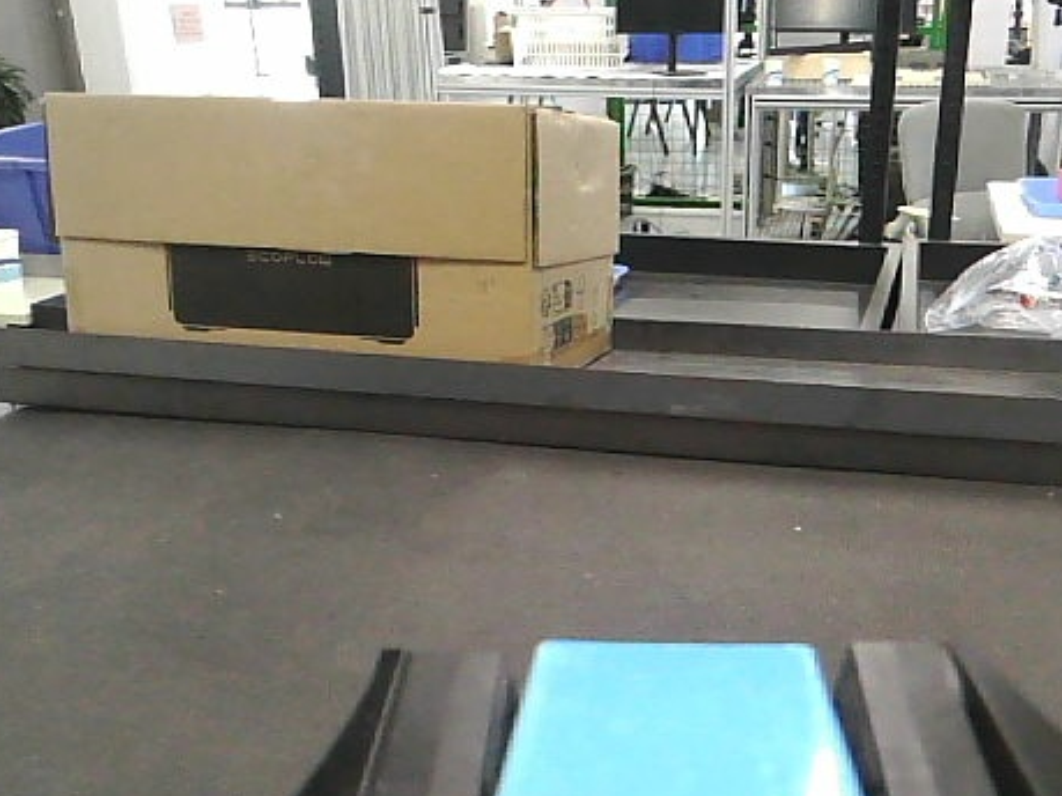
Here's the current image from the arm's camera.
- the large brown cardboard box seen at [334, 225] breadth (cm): 21.2
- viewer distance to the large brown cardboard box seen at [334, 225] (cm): 98.6
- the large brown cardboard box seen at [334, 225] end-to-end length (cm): 50.5
